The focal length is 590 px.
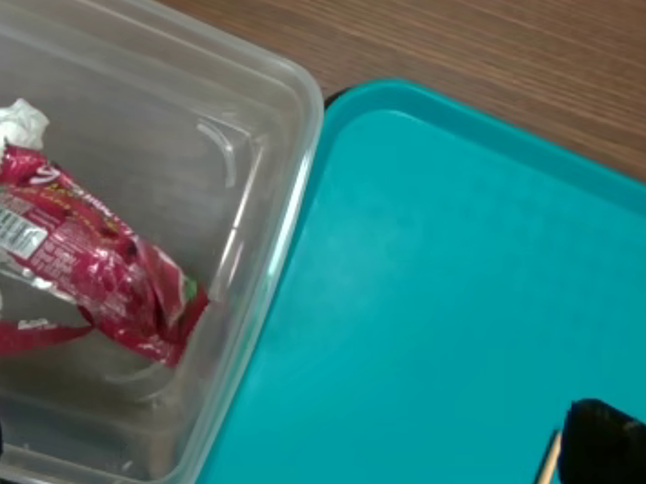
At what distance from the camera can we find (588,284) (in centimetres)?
38.0

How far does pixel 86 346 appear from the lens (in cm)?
30.6

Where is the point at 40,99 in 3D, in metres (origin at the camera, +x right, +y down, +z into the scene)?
(-0.151, -0.076, 0.303)

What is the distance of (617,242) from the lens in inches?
15.11

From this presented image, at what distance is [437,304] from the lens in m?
0.357

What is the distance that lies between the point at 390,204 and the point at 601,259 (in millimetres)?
142

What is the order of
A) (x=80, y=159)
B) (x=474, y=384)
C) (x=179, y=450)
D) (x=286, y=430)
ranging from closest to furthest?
(x=179, y=450)
(x=80, y=159)
(x=286, y=430)
(x=474, y=384)

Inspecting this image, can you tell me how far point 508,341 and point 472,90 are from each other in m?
0.154

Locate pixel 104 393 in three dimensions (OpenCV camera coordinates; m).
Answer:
(-0.116, 0.081, 0.311)

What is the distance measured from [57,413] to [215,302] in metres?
0.100

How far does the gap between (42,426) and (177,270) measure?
0.105 m

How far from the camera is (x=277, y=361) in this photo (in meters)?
0.335

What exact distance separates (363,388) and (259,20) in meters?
0.220

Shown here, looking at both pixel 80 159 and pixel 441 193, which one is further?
pixel 441 193

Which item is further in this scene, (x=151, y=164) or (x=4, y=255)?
(x=151, y=164)

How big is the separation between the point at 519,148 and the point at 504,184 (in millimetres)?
23

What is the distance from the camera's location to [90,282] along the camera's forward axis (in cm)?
25.6

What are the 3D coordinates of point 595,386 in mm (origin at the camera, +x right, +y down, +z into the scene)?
(168, 89, 381)

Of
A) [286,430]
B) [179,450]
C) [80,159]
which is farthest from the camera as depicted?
[286,430]

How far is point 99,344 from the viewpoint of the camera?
30.8 centimetres

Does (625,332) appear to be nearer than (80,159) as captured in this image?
No

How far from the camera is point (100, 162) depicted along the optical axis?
31.1 cm

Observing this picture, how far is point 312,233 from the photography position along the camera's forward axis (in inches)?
13.33
